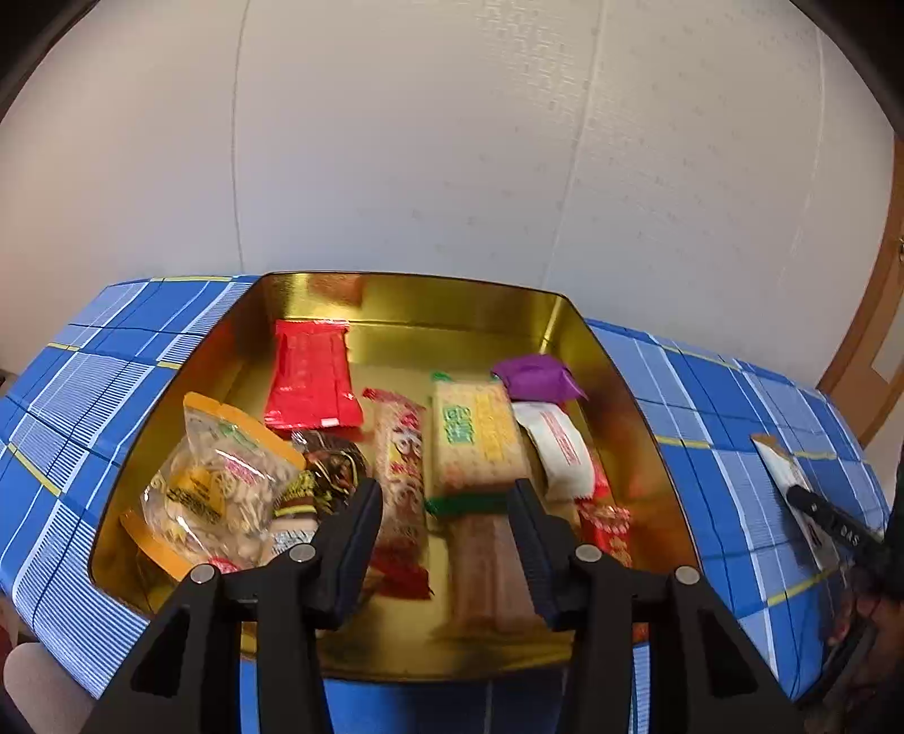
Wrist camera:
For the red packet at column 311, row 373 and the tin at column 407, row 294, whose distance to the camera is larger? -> The tin.
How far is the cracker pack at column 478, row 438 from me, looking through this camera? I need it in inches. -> Approx. 7.6 inches.
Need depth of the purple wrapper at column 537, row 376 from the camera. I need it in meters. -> Approx. 0.234 meters.
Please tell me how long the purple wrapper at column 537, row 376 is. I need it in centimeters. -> Approx. 5.9 centimeters.
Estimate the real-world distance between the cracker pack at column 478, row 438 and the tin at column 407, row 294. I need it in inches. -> Approx. 6.2 inches.
